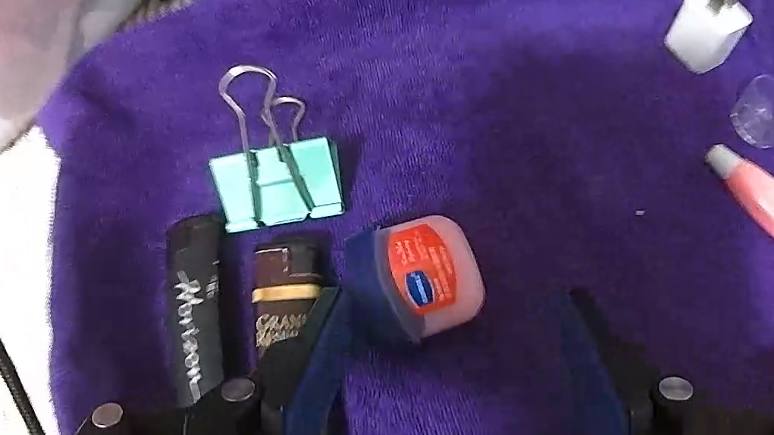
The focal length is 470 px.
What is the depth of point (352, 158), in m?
0.163
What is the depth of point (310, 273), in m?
0.135
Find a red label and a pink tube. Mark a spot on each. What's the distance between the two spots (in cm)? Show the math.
Red label: pixel (419, 264), depth ≈ 12.7 cm
Pink tube: pixel (769, 202), depth ≈ 14.8 cm
Difference across the image ≈ 12.9 cm
Depth difference = 14.8 - 12.7 = 2.1 cm
Straight-line distance = √(difference across the image² + depth difference²) = √(12.9² + 2.1²) = 13.1 cm
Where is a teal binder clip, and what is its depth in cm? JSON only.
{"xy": [284, 182], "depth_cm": 14.3}
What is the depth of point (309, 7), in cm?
16.7
